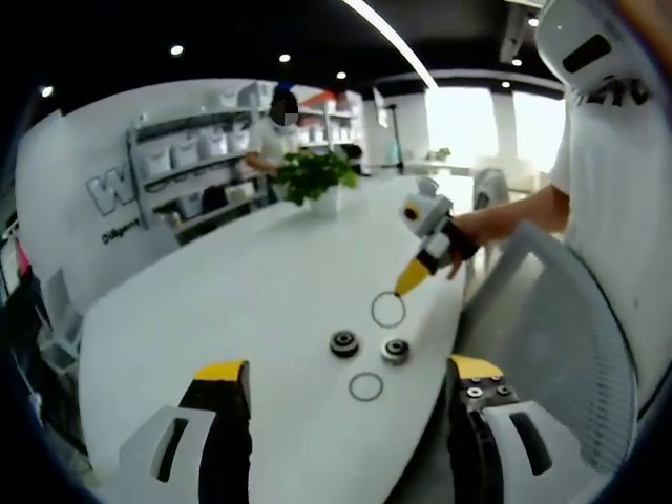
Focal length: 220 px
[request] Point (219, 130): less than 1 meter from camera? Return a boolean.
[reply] False
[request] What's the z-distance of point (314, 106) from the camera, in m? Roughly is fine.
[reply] Point (314, 106) has a depth from the camera of 3.0 meters.
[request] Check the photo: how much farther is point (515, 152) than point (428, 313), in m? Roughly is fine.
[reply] Subtracting the depth of point (428, 313) from that of point (515, 152) gives 3.0 meters.
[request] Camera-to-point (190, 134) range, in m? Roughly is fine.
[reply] Point (190, 134) has a depth from the camera of 1.9 meters.
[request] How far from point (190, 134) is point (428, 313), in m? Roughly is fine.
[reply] Going straight from point (428, 313) to point (190, 134) covers 2.9 meters.
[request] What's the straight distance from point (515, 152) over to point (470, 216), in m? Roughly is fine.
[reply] The Euclidean distance from point (515, 152) to point (470, 216) measures 5.1 meters.
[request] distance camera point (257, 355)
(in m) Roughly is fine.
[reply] Point (257, 355) has a depth from the camera of 0.3 meters.
